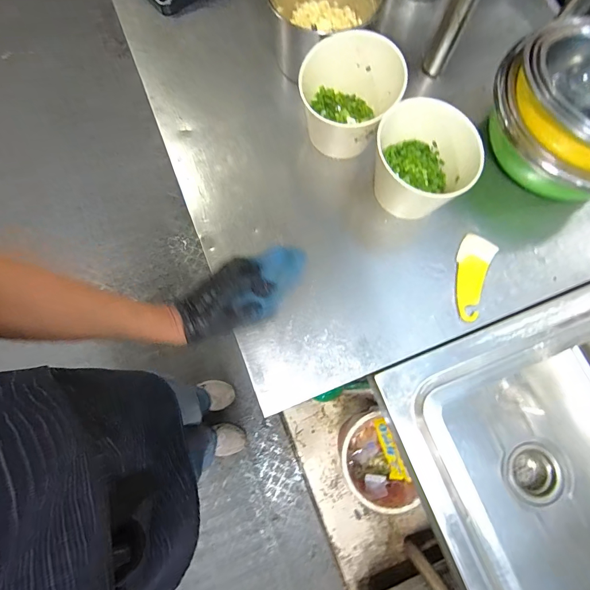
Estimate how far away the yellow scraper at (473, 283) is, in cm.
53.1
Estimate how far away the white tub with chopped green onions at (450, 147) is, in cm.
51.5
